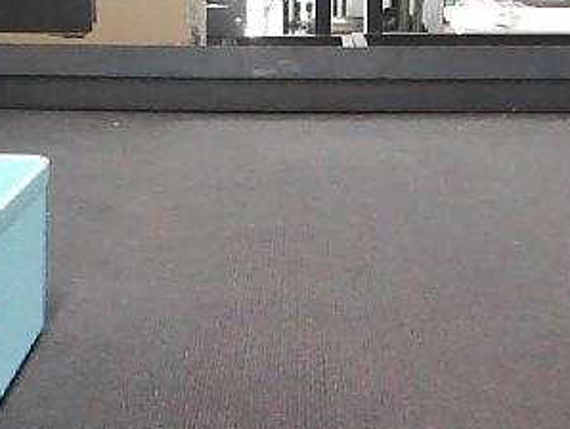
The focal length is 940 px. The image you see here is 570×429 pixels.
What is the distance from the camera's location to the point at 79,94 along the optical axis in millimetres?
1152

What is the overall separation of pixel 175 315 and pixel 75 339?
0.065 meters

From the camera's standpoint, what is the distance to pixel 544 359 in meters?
0.524

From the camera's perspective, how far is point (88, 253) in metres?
0.692

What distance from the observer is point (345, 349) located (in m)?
0.538

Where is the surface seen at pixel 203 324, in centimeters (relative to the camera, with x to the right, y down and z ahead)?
(-5.0, 6.7, 57.1)

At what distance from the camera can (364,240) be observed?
71.8cm

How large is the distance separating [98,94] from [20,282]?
684 millimetres

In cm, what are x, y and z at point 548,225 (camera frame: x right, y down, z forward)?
(20.8, 0.8, 75.2)

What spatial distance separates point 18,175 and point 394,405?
0.803ft

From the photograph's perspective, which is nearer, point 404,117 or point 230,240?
point 230,240

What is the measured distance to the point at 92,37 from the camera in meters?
1.159

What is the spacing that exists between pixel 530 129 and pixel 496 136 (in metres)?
0.059

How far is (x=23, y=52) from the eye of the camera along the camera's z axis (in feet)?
3.712

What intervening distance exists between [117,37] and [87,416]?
769 millimetres

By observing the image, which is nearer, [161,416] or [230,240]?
[161,416]

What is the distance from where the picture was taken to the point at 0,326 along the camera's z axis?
1.528 feet

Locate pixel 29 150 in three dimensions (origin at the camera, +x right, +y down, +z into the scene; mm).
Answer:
(-259, -65, 967)

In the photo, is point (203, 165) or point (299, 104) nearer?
point (203, 165)

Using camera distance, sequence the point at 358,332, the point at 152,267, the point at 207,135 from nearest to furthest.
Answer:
the point at 358,332 → the point at 152,267 → the point at 207,135

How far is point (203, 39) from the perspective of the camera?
4.087 ft

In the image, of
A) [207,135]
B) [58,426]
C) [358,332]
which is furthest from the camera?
[207,135]

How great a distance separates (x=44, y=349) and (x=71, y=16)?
2.288ft
